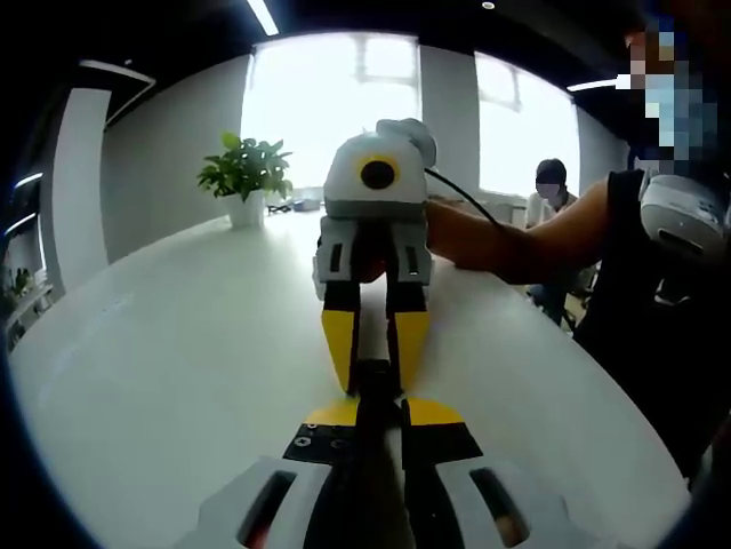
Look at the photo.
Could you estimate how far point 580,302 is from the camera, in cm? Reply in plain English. The camera is separated from point 580,302 by 208.3 cm.
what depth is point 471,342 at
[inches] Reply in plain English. Point 471,342 is at a depth of 7.3 in.
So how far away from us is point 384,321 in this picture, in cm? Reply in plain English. Seen from the camera, point 384,321 lies at a depth of 21.7 cm.
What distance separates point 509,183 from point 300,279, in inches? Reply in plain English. The actual distance between point 509,183 and point 300,279 is close to 108.2 in.
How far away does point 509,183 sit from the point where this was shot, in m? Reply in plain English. The estimated depth of point 509,183 from the camera is 2.227 m.
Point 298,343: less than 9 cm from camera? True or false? False.
